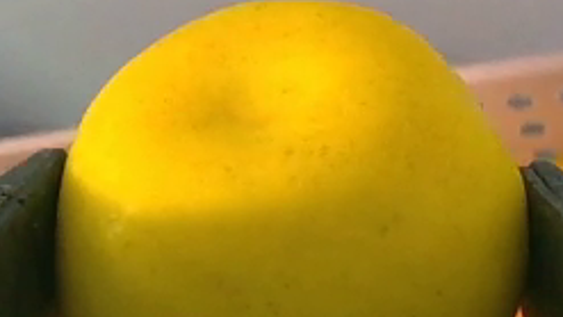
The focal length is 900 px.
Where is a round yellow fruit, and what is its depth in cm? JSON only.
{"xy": [297, 201], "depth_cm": 11.1}
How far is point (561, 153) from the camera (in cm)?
27.2
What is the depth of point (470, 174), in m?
0.12
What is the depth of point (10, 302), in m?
0.11
